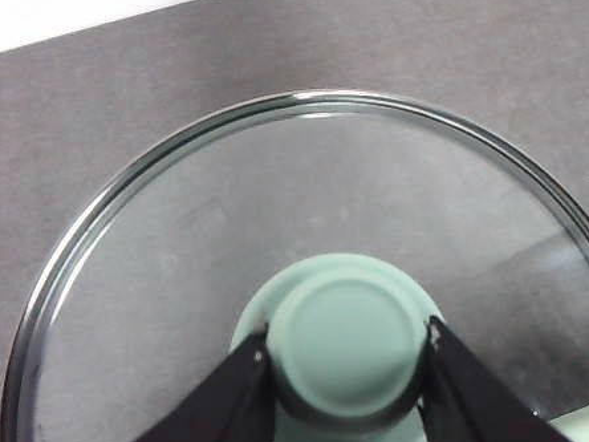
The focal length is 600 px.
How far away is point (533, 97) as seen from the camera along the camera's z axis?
42.7cm

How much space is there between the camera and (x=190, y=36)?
18.22 inches

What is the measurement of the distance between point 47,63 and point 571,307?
0.403 metres

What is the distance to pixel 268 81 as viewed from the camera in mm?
445

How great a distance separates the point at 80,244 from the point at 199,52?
32.5cm

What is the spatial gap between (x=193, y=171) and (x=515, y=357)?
260 millimetres

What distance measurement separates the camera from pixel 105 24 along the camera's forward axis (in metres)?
0.472

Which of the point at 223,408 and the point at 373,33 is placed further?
the point at 373,33

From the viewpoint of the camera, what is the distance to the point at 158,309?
375 mm

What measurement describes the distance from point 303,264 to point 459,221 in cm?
27.3

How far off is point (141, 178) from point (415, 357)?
0.094 m

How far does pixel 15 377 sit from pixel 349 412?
9.0 centimetres

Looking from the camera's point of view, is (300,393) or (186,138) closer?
(300,393)

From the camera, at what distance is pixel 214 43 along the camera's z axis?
18.10 inches

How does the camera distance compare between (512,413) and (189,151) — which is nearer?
(512,413)

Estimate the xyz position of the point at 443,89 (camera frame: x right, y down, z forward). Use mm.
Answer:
(110, -97, 434)

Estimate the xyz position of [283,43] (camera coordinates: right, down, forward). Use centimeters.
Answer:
(-0.9, -13.6, 45.7)

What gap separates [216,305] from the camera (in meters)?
0.375

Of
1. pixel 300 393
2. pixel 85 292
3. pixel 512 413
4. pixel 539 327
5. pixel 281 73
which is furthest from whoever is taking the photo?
pixel 281 73

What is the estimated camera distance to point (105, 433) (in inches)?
14.30

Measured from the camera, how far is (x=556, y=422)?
0.277 metres

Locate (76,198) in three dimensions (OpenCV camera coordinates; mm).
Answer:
(-145, -16, 419)

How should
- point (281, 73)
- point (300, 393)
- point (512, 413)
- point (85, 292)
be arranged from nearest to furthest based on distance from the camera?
1. point (512, 413)
2. point (300, 393)
3. point (85, 292)
4. point (281, 73)
